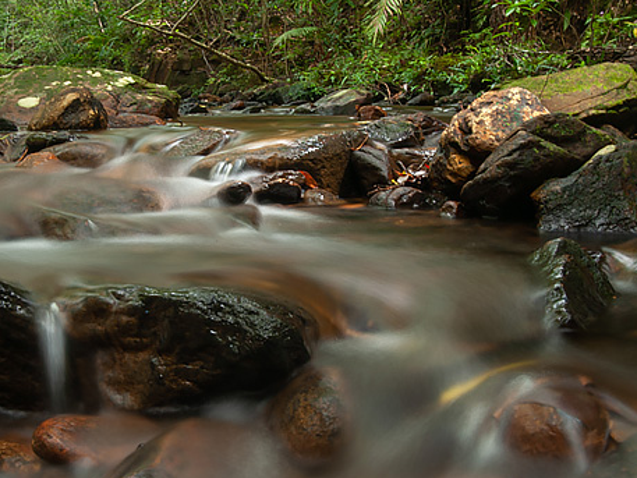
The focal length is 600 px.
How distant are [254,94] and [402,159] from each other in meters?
6.61

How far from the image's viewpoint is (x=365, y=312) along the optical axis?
107 inches

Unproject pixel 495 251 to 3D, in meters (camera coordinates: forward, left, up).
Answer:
(3.52, -0.99, -0.07)

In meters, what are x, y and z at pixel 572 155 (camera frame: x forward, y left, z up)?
(4.00, -1.58, 0.53)

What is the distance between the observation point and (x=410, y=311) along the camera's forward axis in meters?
2.78

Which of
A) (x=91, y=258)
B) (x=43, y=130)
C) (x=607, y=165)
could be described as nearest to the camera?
(x=91, y=258)

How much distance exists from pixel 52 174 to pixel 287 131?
2.40 metres

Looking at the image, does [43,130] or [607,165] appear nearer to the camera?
[607,165]

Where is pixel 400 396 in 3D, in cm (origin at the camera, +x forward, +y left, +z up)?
(225, -30, -58)

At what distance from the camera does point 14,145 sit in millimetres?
5678

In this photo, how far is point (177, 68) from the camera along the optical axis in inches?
576

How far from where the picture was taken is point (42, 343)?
2219 millimetres

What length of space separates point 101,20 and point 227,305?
1366 cm

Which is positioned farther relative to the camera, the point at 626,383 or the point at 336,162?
the point at 336,162

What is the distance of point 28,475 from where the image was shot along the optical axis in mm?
1912

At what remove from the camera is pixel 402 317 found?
2.73 metres

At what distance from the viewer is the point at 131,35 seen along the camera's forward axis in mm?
13471

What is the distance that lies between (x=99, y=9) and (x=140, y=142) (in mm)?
9417

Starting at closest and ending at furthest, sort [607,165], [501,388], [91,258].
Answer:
[501,388] < [91,258] < [607,165]

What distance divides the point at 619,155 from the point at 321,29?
8926 millimetres

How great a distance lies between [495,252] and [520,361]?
4.09ft

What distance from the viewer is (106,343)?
2227 mm
